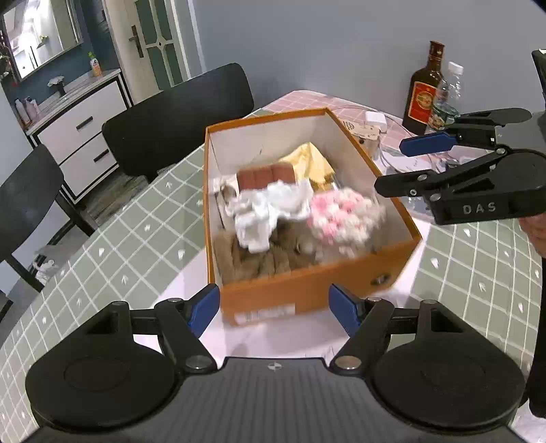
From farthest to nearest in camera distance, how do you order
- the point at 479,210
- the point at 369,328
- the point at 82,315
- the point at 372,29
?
the point at 372,29
the point at 82,315
the point at 479,210
the point at 369,328

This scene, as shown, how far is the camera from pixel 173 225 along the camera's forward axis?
409mm

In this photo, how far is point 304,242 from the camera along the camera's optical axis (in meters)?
0.323

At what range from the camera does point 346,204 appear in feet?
0.961

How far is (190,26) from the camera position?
743 mm

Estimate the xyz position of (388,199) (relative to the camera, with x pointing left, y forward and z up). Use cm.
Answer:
(-13.4, 27.6, 3.2)

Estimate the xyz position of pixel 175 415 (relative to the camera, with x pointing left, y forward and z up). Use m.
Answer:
(0.021, 0.041, -0.040)

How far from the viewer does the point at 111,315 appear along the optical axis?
0.077 metres

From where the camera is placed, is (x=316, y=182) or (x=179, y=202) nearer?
(x=316, y=182)

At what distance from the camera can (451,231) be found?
357 mm

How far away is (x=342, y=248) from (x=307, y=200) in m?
0.065

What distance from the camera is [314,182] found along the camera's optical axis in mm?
377

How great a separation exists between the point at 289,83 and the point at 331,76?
16.1 centimetres

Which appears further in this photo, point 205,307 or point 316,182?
point 316,182

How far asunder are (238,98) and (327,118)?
35.0 centimetres

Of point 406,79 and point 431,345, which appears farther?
point 406,79

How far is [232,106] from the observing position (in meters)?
0.645

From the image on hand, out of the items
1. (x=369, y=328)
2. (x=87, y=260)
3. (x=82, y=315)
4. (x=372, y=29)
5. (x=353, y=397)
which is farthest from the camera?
(x=372, y=29)

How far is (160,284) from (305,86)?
70.5 centimetres

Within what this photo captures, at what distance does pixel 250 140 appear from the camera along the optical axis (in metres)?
0.424

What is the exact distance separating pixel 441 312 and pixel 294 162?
366mm

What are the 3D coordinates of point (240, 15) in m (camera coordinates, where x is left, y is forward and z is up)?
(0.110, 0.625, 0.709)
